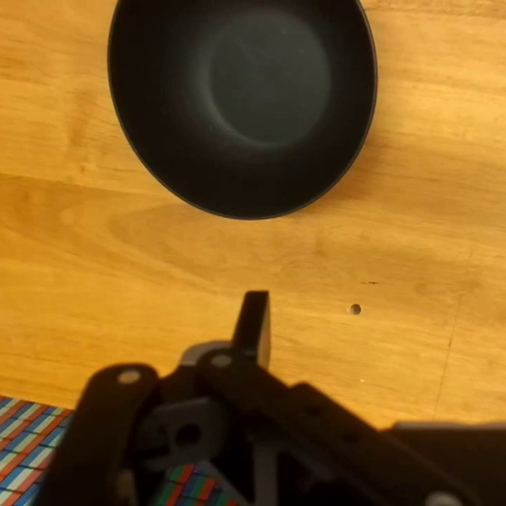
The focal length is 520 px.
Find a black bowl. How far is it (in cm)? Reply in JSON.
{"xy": [244, 74], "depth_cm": 38.2}
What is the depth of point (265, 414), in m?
0.090
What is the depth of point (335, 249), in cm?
41.5
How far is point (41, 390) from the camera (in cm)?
49.8
